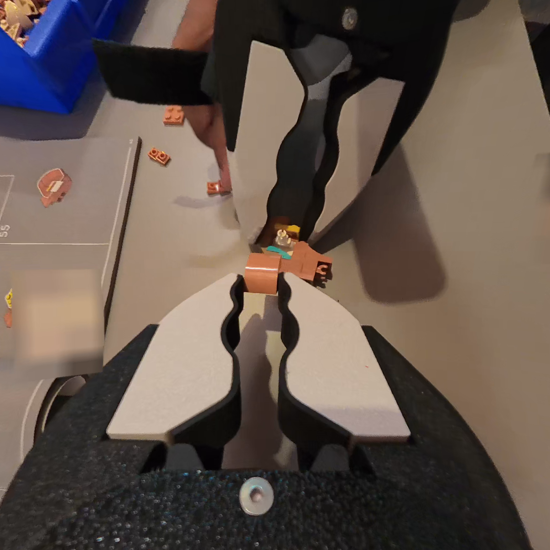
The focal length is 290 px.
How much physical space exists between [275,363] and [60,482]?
128 mm

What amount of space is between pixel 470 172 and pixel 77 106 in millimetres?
314

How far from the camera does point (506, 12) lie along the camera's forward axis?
255 mm

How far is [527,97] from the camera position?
0.740ft

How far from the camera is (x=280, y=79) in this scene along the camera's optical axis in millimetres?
128

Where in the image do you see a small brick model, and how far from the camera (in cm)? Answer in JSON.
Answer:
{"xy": [300, 254], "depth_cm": 17.4}

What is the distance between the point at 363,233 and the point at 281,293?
101 millimetres

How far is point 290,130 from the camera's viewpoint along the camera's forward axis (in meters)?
0.140

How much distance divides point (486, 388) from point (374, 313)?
0.070 m

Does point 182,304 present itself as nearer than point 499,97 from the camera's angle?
Yes

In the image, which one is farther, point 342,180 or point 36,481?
point 342,180

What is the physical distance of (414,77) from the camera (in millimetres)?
139

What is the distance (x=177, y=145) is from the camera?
23.3cm

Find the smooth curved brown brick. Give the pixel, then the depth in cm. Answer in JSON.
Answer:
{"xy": [261, 273], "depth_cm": 13.4}

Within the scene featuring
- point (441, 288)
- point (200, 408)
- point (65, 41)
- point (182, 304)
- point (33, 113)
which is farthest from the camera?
point (33, 113)

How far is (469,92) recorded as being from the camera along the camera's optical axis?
23.1cm

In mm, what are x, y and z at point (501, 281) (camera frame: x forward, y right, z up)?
(180, 136, -6)

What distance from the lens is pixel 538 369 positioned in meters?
0.161

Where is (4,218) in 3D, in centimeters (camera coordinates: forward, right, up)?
(21.6, -20.8, 4.2)
